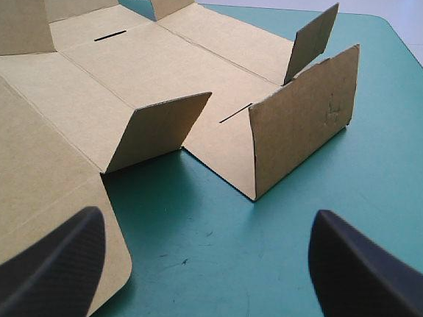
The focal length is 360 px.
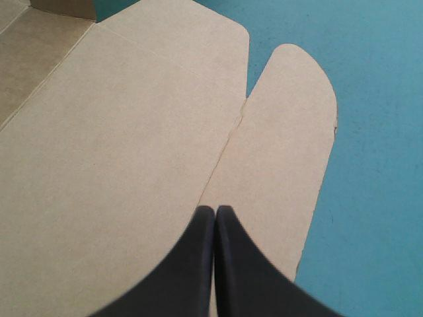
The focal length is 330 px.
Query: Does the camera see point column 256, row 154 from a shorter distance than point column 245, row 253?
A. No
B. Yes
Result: A.
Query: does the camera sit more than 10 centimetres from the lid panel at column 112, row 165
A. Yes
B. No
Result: A.
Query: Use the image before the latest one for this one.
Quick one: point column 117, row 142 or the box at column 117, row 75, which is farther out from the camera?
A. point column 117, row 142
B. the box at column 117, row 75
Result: B.
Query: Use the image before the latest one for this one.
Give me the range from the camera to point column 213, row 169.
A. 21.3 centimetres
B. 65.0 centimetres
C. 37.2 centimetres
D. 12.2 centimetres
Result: C.
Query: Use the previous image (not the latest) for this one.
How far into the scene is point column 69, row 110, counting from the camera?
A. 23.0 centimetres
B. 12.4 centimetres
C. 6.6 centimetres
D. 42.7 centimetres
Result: D.
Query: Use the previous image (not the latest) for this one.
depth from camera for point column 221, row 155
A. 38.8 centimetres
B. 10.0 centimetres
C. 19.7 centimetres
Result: A.
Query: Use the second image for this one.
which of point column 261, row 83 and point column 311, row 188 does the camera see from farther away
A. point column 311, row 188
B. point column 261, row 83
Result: B.
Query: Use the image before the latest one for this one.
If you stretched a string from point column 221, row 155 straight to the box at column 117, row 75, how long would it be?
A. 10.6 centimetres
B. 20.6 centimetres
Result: B.
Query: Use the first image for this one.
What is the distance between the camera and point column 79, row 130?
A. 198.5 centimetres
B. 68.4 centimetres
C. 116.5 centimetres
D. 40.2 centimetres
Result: D.
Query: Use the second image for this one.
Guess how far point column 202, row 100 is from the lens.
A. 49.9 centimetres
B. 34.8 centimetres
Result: B.
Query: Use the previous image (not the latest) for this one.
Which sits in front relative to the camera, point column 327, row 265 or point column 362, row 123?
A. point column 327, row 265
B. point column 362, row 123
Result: A.
